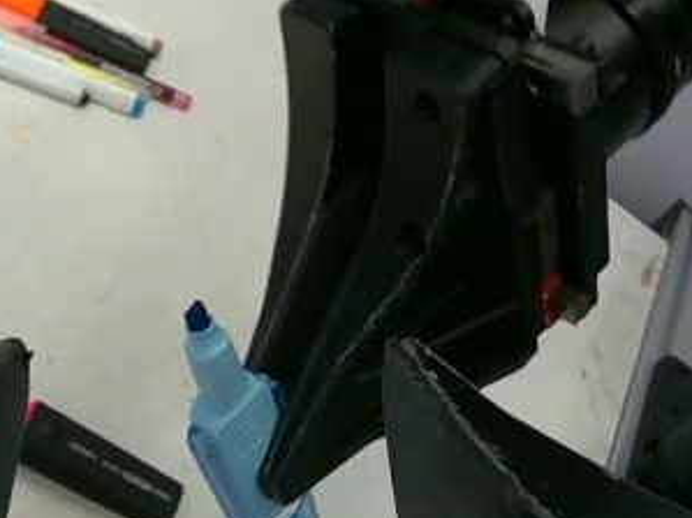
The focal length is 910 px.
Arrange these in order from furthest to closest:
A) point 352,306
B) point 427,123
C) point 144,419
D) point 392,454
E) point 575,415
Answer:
point 575,415, point 144,419, point 352,306, point 427,123, point 392,454

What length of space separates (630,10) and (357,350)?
103 mm

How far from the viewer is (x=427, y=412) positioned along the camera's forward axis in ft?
0.40

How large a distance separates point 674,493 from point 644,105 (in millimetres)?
336

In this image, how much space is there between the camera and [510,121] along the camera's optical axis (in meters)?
0.19

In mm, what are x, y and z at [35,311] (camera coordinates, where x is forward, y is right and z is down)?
(411, -144, 24)

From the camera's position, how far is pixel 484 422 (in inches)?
4.27

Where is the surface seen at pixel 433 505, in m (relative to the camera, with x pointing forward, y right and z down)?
(0.117, 0.011, 0.031)

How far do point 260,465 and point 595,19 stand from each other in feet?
0.44

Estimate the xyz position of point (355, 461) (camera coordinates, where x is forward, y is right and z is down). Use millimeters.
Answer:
(455, 4, 99)

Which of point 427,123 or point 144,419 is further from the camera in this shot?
point 144,419

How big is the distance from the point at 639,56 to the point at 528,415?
1.140 ft

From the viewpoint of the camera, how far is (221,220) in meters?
0.51

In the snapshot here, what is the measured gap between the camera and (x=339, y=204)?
0.713ft

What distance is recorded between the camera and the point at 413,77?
7.32 inches

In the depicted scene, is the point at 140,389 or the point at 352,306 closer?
the point at 352,306

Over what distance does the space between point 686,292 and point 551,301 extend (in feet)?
1.65

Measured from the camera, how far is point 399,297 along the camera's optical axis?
20.6 centimetres

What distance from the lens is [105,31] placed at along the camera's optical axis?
53.4 cm

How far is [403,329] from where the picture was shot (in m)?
0.22

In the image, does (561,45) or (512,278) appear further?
(512,278)

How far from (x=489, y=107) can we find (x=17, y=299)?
0.961ft

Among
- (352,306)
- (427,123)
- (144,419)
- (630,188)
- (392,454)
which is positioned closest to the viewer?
(392,454)
